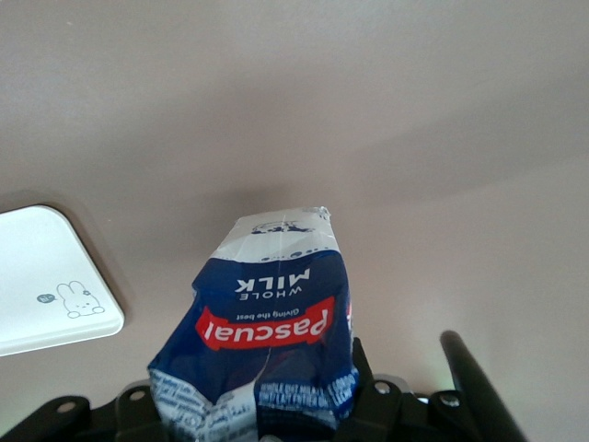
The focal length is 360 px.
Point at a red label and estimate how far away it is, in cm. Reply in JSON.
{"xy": [219, 333], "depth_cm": 12.8}
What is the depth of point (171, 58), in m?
0.37
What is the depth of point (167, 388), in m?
0.11
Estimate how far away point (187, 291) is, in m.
0.52
